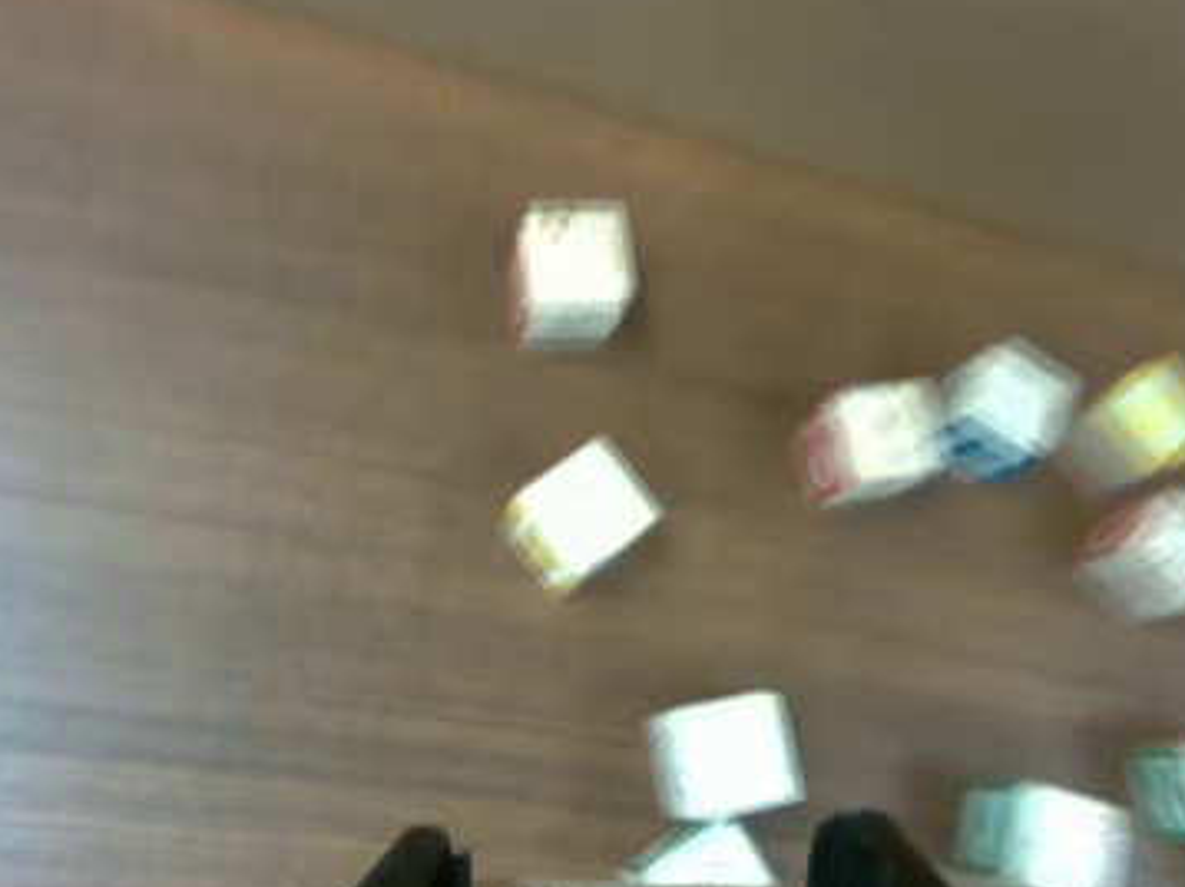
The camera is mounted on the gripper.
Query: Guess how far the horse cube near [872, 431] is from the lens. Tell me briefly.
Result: 13.3 in.
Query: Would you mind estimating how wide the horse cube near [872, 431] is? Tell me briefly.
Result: Roughly 1.8 in.
